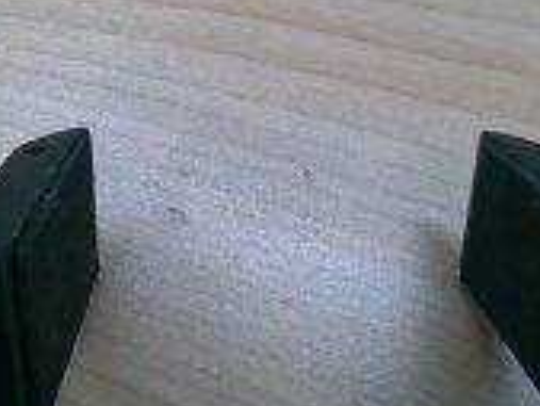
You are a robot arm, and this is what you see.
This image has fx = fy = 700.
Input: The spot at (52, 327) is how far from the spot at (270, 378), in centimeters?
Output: ~4.0 cm
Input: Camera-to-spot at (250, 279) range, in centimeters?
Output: ~11.0 cm
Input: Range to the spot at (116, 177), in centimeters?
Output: ~11.6 cm
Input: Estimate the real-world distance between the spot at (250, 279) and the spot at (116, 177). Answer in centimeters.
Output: ~2.9 cm
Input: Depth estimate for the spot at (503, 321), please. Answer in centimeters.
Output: ~8.9 cm
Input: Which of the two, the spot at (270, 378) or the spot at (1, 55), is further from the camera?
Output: the spot at (1, 55)
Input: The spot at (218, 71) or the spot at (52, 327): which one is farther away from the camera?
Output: the spot at (218, 71)
